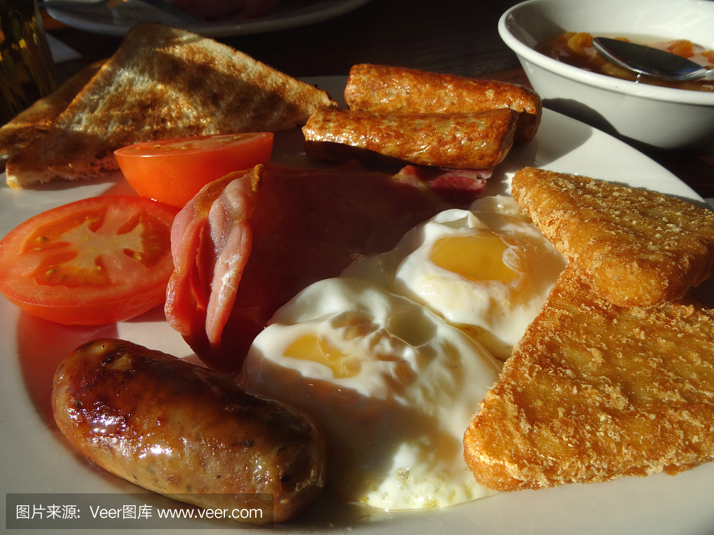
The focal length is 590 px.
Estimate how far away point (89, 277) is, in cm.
19.2
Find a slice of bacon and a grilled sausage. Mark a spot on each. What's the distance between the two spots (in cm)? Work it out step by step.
Slice of bacon: pixel (277, 246), depth ≈ 20.3 cm
Grilled sausage: pixel (185, 428), depth ≈ 14.1 cm
Offset across the image ≈ 4.8 cm
Depth offset = 20.3 - 14.1 = 6.2 cm
Straight-line distance = sqrt(offset across the image^2 + depth offset^2) = sqrt(4.8^2 + 6.2^2) = 7.8 cm
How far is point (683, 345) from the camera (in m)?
0.164
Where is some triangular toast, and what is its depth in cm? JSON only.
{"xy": [164, 103], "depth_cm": 26.2}
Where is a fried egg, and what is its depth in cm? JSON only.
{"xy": [377, 389], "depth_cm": 15.7}
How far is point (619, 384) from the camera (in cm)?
15.5
